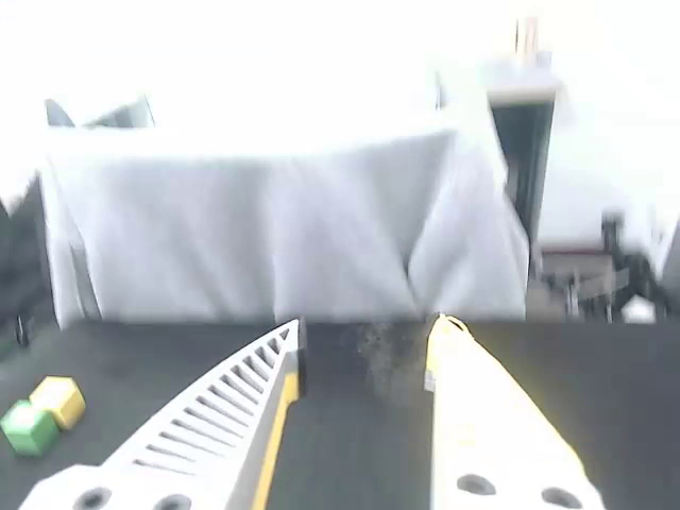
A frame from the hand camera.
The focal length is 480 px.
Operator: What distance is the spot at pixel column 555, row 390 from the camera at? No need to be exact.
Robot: 454 millimeters
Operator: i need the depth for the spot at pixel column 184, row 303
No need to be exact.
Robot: 672 millimeters
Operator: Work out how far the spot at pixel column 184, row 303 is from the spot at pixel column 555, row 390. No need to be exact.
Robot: 469 millimeters
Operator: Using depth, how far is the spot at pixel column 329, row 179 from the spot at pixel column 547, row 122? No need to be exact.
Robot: 1025 millimeters
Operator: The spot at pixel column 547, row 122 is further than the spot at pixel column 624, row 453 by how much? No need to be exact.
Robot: 965 millimeters
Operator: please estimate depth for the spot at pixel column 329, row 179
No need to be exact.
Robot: 575 millimeters
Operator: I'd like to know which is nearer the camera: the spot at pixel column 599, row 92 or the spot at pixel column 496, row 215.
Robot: the spot at pixel column 496, row 215
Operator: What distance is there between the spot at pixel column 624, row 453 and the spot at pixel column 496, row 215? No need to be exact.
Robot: 287 millimeters
